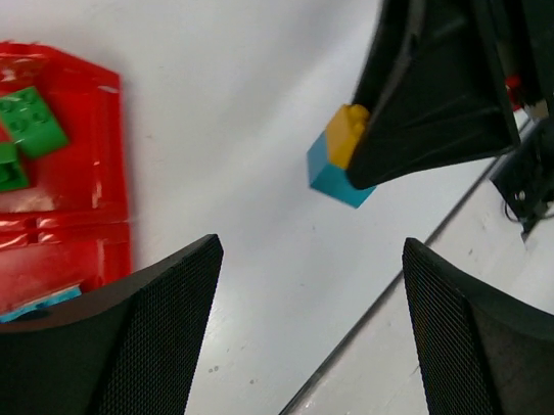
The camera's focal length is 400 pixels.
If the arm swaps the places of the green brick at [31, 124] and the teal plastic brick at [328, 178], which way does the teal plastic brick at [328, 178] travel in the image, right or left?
left
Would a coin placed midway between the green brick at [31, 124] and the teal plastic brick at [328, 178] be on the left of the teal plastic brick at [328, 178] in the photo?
yes
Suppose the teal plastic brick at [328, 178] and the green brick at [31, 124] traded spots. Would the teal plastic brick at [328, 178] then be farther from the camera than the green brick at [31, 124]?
yes
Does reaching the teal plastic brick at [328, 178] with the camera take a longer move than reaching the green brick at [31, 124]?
no
